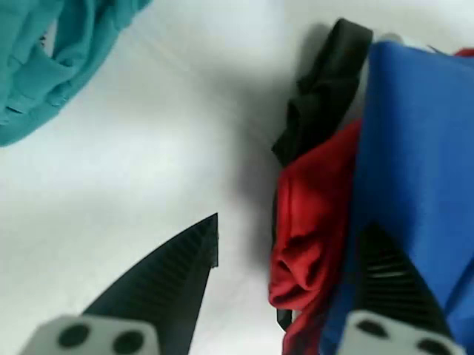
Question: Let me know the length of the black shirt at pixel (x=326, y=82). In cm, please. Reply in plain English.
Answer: Roughly 7.7 cm at its longest.

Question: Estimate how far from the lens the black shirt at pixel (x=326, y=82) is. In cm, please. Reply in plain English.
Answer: 15.5 cm or so.

